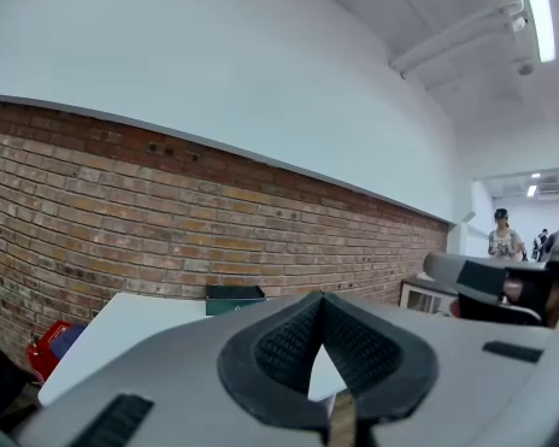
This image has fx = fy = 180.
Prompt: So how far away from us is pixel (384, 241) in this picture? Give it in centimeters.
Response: 132.8 cm.

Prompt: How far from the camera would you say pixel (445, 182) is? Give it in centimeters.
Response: 164.8 cm from the camera.

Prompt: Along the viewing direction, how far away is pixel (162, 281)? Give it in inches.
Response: Close to 30.1 in.

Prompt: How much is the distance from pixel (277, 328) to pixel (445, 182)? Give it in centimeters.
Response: About 264.4 cm.

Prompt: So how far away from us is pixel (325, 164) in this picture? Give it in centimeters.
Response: Around 90.0 cm.

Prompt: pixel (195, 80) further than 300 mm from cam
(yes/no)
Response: yes

